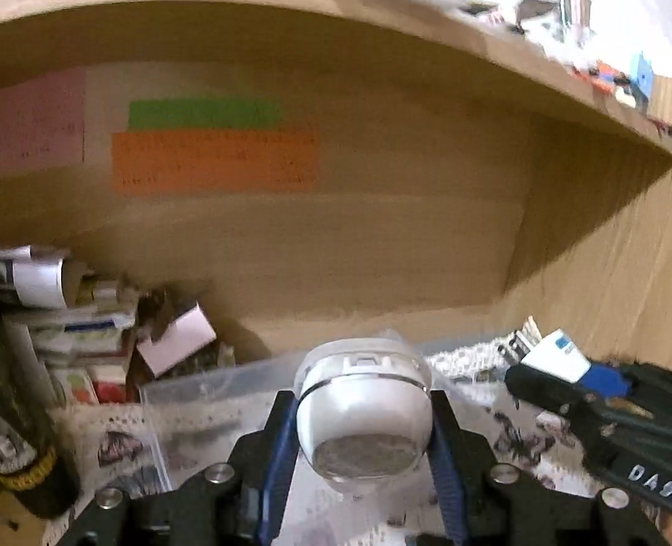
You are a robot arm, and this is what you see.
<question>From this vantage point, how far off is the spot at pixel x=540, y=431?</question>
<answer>36 cm.</answer>
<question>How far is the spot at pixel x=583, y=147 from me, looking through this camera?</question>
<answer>40 cm.</answer>
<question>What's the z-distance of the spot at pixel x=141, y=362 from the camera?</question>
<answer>31 cm.</answer>
